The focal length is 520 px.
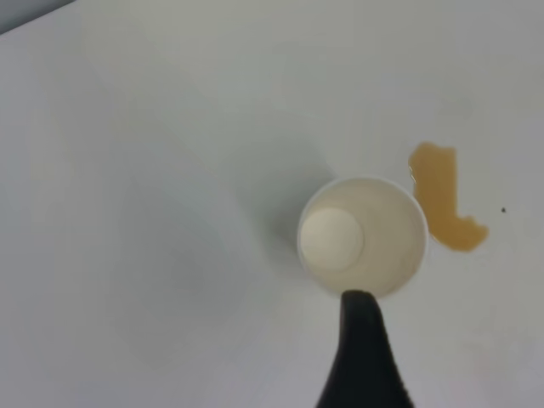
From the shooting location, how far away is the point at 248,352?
51.6 cm

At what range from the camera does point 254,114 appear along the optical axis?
0.50 meters

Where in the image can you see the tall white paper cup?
(365,237)

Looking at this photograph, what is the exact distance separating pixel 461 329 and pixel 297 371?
0.16 meters

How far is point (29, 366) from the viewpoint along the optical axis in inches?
19.88

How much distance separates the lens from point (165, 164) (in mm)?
491

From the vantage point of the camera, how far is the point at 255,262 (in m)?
0.52

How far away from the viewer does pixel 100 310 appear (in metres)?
0.51

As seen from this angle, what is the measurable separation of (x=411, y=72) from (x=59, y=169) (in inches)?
13.66

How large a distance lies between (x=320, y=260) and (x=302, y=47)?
20.6 centimetres

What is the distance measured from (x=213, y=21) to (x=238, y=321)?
0.961 ft

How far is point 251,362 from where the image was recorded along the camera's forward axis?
51.5cm

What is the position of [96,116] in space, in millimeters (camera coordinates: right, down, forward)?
(-169, -88, 488)

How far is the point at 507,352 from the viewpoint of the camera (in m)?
0.51

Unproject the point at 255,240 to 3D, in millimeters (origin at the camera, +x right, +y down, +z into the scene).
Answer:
(-23, 30, 519)
